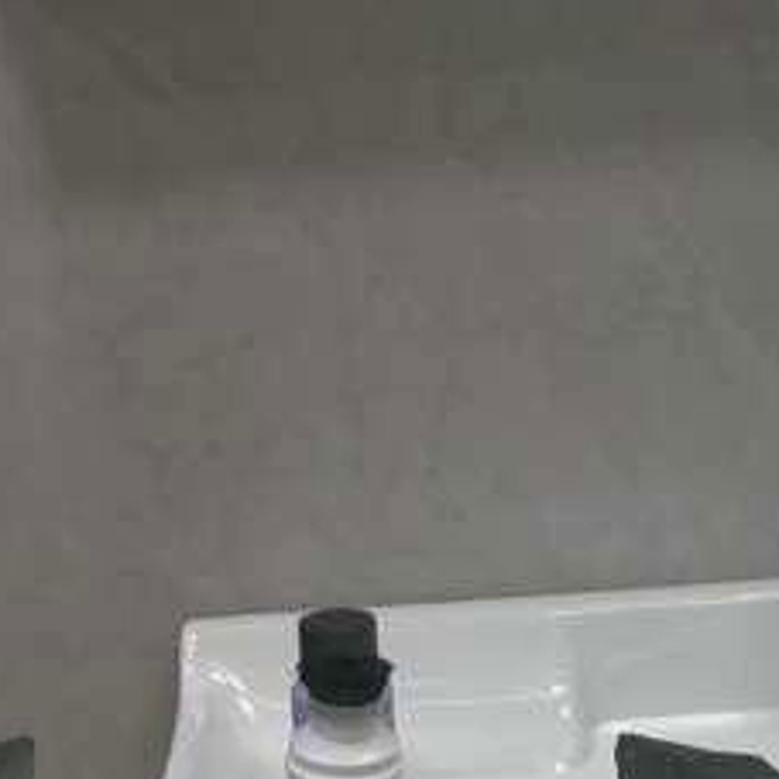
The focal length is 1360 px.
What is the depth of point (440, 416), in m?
0.74
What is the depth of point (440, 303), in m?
0.73
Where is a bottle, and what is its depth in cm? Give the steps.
Pixel: (341, 763)
Endpoints: (289, 744), (399, 744)
Size in pixels = 399 - 289 = 110 px
Physical size ≈ 3.6 cm
Depth = focal length × physical size / size in pixels = 1360 × 3.6 / 110 = 44.5 cm
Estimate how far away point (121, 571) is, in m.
0.77
